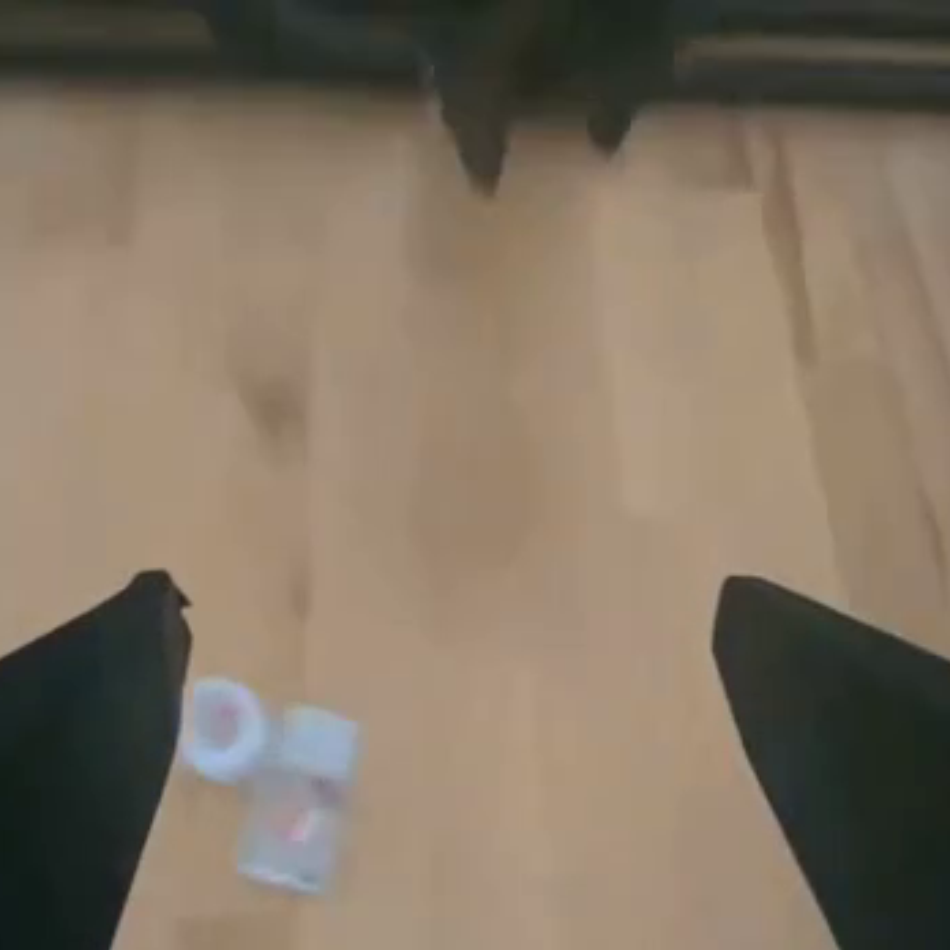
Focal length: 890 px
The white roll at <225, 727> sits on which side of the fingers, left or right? left
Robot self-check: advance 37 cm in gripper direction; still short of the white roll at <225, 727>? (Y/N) N
